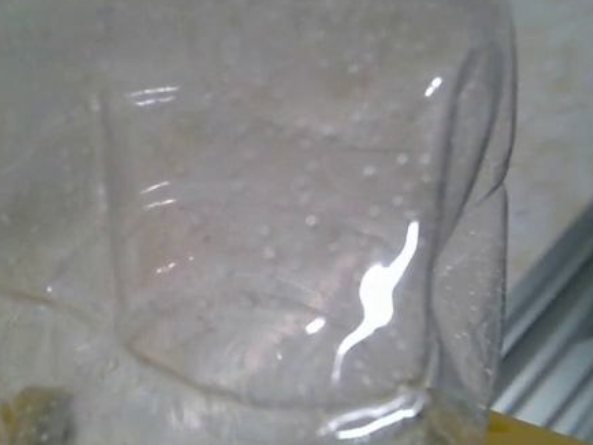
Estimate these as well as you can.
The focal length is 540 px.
- Does the camera see the spot at (123, 191) at a greater distance than the spot at (536, 300)?
= No.
- Does the camera see the spot at (121, 256) at a greater distance than the spot at (589, 336)?
= No.
- Say the depth of the spot at (122, 167). I need it in cm. Just the number.
= 24.9
